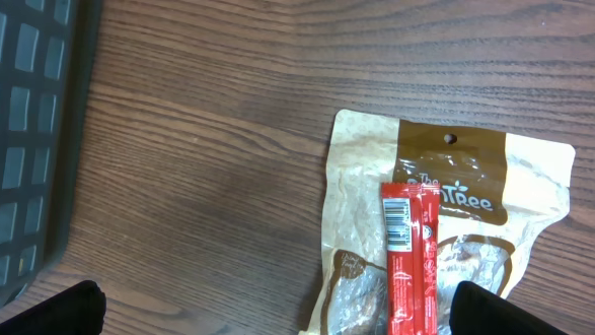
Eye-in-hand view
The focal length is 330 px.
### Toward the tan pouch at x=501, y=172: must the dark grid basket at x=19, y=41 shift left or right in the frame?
Right

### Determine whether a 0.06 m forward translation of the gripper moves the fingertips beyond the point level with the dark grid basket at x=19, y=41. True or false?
False

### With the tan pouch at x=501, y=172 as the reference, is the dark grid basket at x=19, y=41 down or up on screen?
Up

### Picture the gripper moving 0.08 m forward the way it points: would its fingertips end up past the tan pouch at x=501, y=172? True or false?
False

